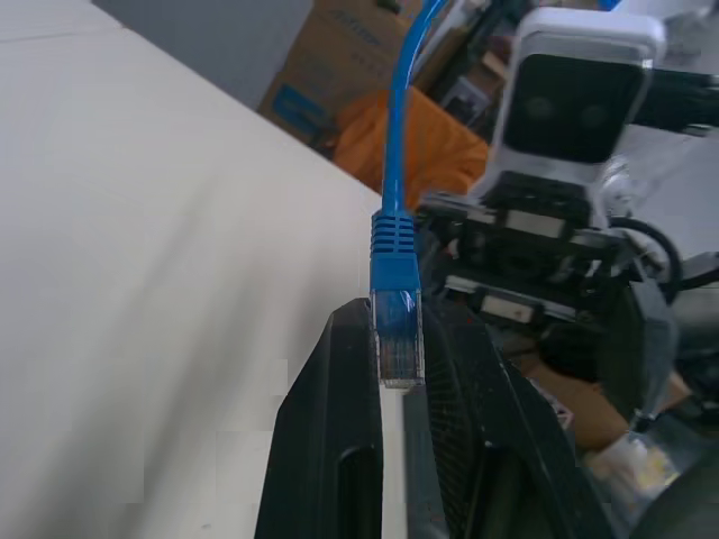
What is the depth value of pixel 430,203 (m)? 0.171 m
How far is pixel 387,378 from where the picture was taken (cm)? 9.1 cm
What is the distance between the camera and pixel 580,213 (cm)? 15.1 cm
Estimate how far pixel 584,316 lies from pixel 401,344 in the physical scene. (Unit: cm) 9.9 cm
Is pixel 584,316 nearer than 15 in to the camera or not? yes
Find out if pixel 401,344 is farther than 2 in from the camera yes
